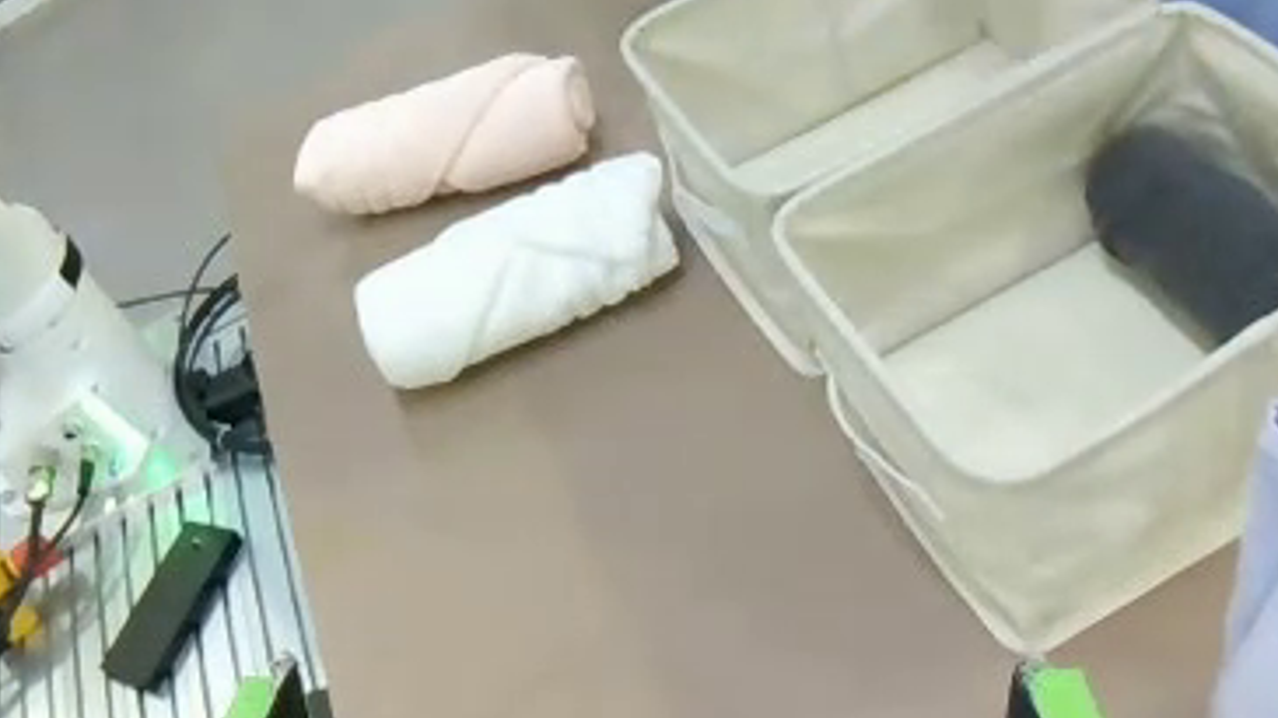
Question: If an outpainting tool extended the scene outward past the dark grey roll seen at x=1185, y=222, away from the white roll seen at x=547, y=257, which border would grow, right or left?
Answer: right

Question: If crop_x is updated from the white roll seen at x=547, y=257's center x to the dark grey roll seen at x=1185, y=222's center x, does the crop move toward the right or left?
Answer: right

